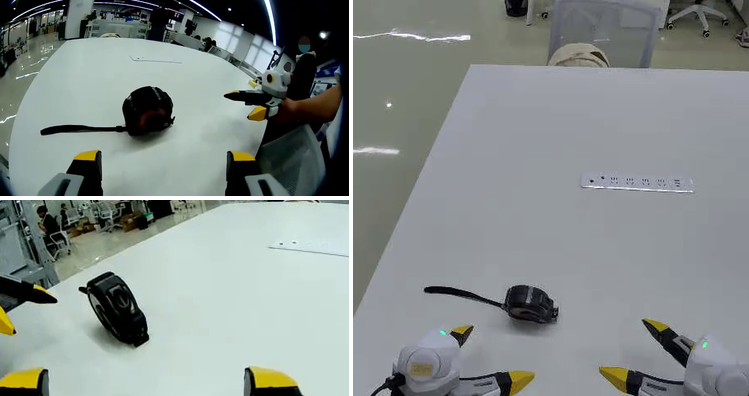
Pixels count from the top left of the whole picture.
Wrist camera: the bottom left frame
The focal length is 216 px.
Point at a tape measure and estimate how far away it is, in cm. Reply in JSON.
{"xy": [117, 306], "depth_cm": 26.7}
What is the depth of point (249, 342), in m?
0.219
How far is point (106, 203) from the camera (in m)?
5.177
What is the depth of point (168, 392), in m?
0.190
